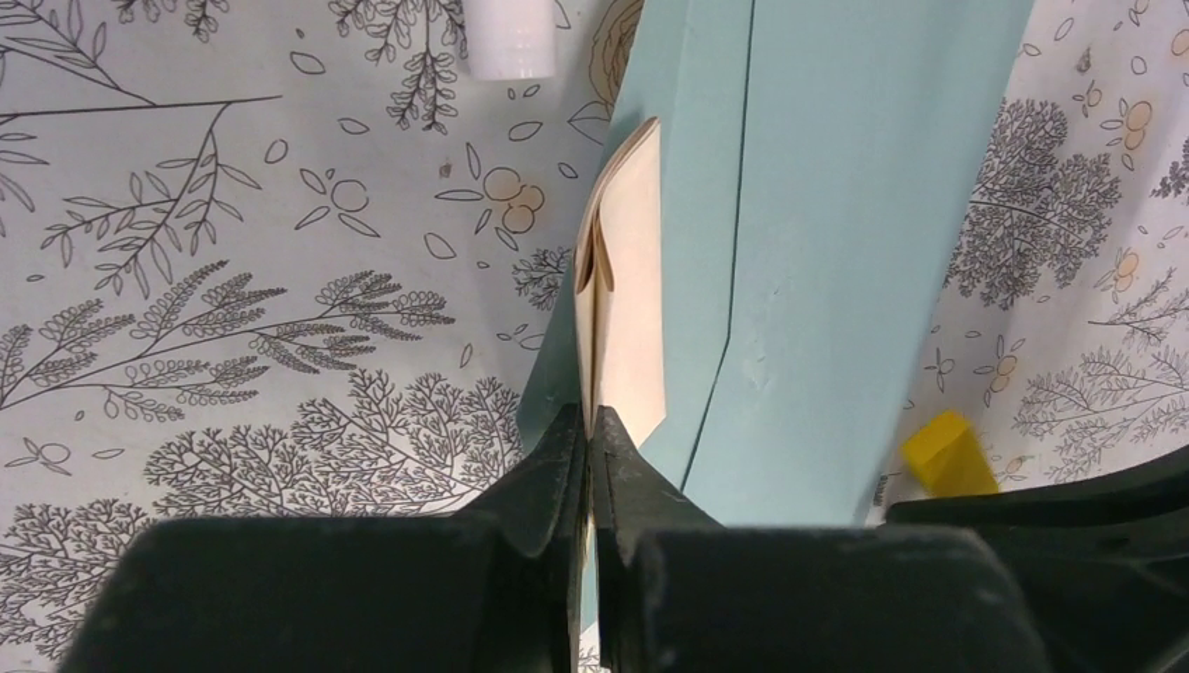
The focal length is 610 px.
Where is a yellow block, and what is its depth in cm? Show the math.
Position in the image: (942, 452)
Edges: (917, 479), (980, 447)
Apparent span = √((980 − 917)² + (479 − 447)²) = 71 px
Physical span ≈ 2.9 cm
Distance = focal length × physical span / apparent span = 610 × 2.9 / 71 = 24.9 cm
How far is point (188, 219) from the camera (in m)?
0.136
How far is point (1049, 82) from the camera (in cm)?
19.0
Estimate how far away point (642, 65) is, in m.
0.147
